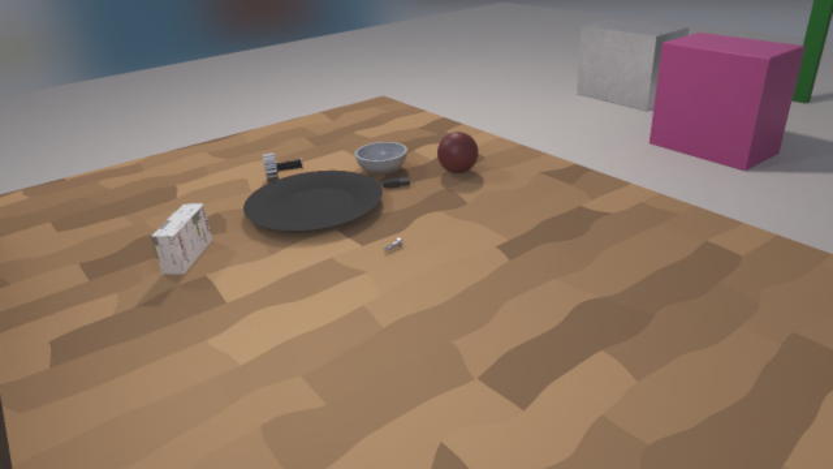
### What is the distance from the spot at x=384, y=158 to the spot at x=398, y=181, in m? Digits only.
0.108

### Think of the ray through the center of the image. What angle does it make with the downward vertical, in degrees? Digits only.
61

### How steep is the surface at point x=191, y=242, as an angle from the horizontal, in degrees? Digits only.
90

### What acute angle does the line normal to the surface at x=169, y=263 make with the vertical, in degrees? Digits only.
90

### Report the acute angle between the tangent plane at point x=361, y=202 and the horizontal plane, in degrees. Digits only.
17

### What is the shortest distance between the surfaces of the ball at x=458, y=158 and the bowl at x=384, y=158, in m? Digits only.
0.051

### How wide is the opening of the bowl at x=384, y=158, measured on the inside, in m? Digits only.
0.079

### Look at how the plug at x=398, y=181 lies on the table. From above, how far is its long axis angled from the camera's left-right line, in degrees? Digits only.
7

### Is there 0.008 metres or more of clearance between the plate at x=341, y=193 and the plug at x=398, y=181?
Yes.

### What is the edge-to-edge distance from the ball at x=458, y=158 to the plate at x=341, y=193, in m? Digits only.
0.109

